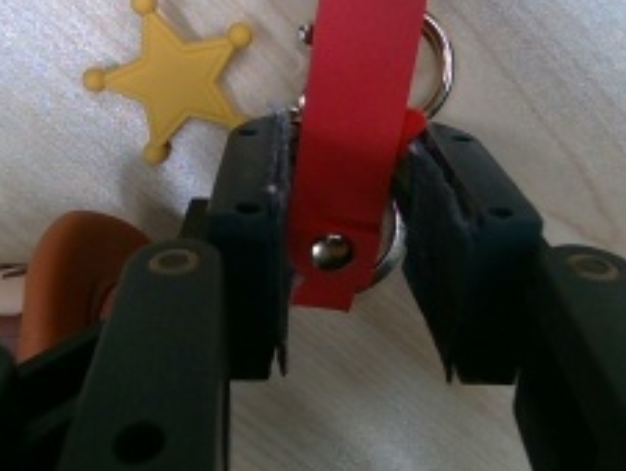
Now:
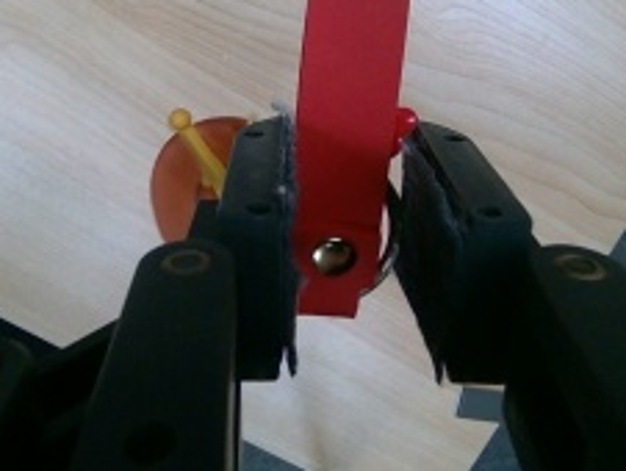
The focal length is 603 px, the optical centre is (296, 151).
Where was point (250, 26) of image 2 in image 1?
out of view
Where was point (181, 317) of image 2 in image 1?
on the gripper
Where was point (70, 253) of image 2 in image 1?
hidden
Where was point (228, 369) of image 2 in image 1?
on the gripper
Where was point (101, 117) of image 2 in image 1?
out of view
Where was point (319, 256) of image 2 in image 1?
moved
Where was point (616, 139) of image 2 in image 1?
out of view
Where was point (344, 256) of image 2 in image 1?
on the gripper
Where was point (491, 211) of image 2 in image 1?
on the gripper
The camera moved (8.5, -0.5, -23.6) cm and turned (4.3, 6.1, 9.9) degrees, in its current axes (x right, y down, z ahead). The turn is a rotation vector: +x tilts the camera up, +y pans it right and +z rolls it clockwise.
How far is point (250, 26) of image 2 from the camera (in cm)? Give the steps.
In image 1: out of view, so can't triangulate
Depth by eye ≈ 34.1 cm
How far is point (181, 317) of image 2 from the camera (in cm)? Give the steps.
In image 1: it moves with the camera, so can't triangulate
Depth by eye ≈ 6.3 cm
